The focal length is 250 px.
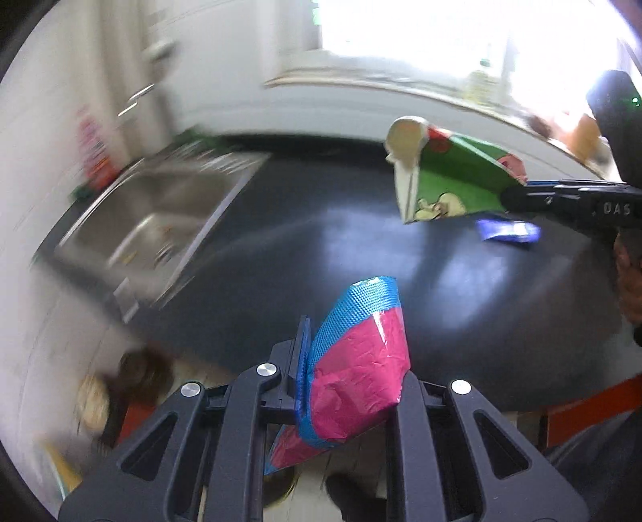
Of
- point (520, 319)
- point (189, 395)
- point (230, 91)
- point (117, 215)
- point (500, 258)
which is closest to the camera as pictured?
point (189, 395)

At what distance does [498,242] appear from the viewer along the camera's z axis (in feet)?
1.20

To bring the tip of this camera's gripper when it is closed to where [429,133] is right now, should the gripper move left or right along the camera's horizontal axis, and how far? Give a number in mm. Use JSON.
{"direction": "right", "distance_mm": 64}

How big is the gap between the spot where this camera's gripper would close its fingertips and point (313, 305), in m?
0.16

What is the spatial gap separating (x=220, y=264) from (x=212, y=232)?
76mm

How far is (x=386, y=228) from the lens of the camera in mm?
380

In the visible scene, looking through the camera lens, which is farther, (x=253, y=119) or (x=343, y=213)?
(x=253, y=119)

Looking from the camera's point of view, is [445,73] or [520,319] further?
[445,73]

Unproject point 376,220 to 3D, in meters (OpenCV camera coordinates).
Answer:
(0.090, -0.066, 0.392)

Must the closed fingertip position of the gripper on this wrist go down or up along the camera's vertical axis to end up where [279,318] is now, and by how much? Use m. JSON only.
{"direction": "down", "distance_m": 0.032}

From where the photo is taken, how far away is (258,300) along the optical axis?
11.57 inches

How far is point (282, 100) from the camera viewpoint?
18.97 inches

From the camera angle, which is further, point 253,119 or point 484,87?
point 253,119

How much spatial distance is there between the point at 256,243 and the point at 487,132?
21.76 inches

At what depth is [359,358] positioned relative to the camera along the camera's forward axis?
0.07m

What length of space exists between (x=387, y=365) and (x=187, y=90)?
0.74m

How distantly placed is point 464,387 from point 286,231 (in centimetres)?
33.7

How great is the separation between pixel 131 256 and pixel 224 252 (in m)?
0.49

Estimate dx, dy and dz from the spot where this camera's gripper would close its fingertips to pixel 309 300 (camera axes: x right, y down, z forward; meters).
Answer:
(-0.014, 0.013, 0.165)

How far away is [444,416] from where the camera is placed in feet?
0.20

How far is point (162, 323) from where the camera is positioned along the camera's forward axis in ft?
0.87

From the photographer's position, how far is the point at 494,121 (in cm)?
39.1

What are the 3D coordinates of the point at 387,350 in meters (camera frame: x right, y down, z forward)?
(0.020, 0.028, 0.072)

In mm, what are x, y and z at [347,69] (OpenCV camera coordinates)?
(58, -442, 444)

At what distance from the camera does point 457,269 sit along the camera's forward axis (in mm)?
328

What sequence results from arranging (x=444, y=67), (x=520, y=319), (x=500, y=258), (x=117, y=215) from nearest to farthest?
(x=520, y=319) → (x=500, y=258) → (x=444, y=67) → (x=117, y=215)

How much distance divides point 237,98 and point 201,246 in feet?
1.32
